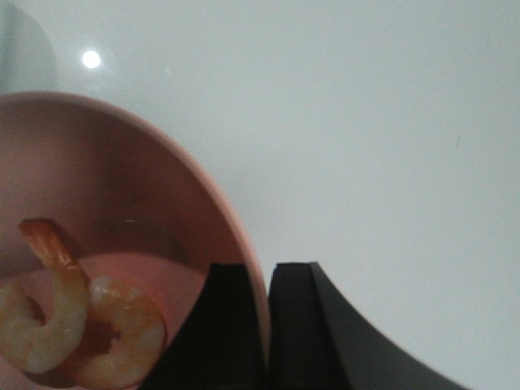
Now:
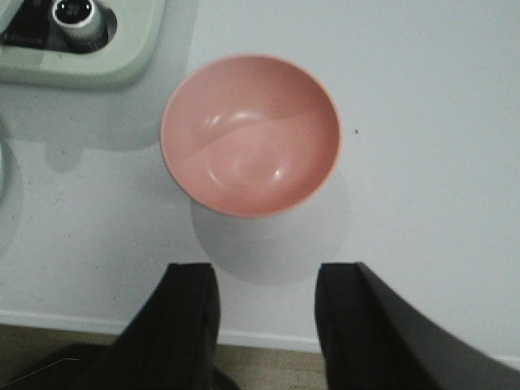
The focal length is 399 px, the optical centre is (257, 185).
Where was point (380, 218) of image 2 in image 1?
out of view
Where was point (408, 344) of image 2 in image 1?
on the gripper
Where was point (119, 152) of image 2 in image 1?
out of view
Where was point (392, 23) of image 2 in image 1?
[328, 192]
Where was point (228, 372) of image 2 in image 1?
out of view
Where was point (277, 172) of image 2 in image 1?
out of view
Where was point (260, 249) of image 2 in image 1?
out of view
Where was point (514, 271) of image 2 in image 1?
out of view
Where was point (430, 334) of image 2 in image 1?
on the gripper
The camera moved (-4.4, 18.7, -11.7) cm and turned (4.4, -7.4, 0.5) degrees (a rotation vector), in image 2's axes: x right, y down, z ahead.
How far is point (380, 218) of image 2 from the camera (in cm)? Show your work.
Same point in image 1: out of view, so can't triangulate
Estimated depth ≈ 34.7 cm
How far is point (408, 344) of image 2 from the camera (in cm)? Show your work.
Same point in image 1: it moves with the camera, so can't triangulate
Estimated depth ≈ 7.3 cm
